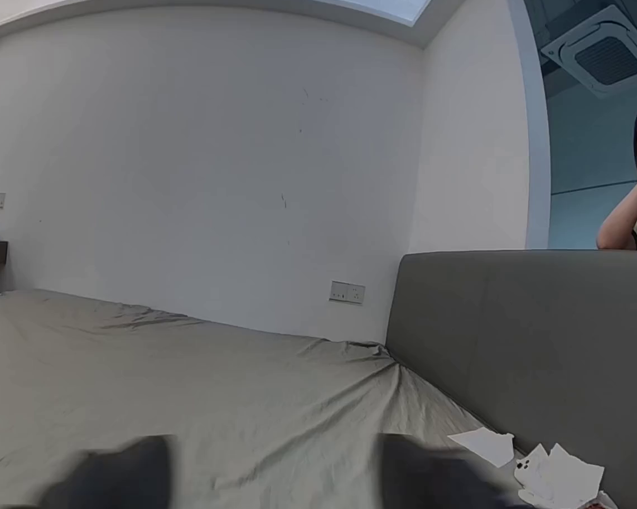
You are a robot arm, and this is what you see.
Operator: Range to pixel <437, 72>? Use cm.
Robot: 154.8
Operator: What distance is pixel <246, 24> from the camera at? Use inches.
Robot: 60.9
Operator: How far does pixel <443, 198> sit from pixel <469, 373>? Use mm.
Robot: 807
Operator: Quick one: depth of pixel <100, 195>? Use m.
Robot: 1.381
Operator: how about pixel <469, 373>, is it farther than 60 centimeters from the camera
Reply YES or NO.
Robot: YES
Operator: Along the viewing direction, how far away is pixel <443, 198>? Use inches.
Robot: 54.2
